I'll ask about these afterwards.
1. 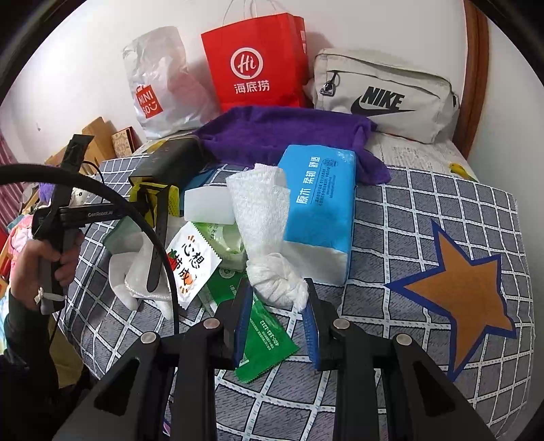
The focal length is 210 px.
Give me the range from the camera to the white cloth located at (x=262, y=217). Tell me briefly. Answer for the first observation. Approximately 11.7 centimetres.
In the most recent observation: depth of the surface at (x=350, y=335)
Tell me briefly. Close to 7.0 centimetres.
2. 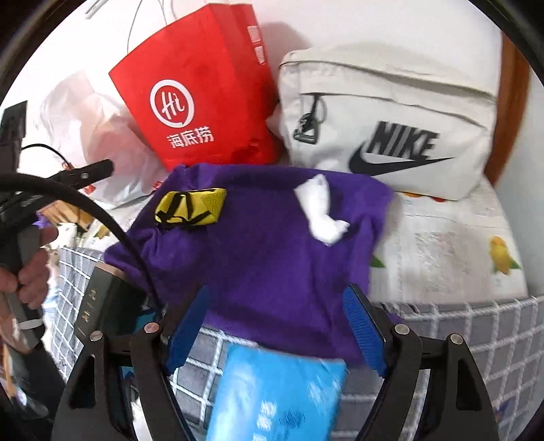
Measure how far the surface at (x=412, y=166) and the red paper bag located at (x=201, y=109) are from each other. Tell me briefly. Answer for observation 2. ~28.6 centimetres
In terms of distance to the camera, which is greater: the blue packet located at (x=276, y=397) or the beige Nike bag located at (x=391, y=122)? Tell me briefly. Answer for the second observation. The beige Nike bag is deeper.
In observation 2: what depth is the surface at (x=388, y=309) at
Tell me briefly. About 17.2 centimetres.
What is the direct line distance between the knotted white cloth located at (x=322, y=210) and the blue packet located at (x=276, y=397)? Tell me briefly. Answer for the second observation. About 19.0 centimetres apart.
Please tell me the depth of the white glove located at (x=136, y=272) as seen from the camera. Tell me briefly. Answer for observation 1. Somewhere near 18.4 centimetres.
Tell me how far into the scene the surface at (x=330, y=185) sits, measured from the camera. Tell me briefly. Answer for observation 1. Estimated at 18.8 centimetres.
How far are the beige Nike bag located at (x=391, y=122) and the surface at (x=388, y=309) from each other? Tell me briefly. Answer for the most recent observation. About 20.2 centimetres apart.
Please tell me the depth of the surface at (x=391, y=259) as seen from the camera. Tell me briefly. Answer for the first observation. 19.3 centimetres.
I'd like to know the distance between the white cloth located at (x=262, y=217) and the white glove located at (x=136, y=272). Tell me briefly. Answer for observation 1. I'd say 16.4 centimetres.
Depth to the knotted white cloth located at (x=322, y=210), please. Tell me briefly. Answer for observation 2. The knotted white cloth located at (x=322, y=210) sits about 23.2 centimetres away.
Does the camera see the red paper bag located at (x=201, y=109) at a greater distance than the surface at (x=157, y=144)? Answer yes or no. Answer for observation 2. No
